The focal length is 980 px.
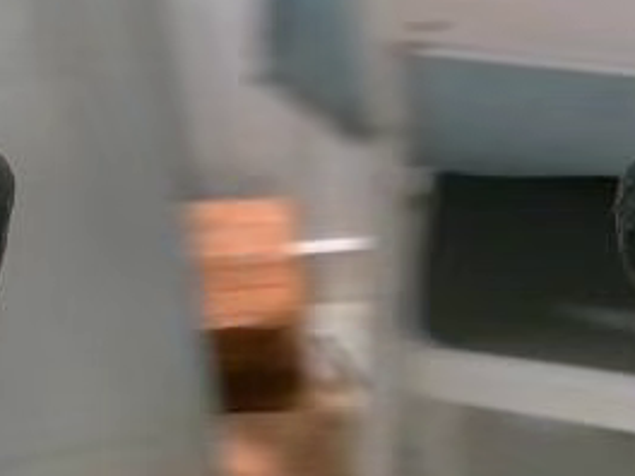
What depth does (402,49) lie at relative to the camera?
49.7 centimetres

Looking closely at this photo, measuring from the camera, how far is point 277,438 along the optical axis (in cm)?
83.2

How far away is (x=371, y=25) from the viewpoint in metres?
0.466

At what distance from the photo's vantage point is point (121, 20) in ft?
1.540

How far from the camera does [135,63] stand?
19.17 inches

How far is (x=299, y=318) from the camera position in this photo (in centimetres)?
89.1
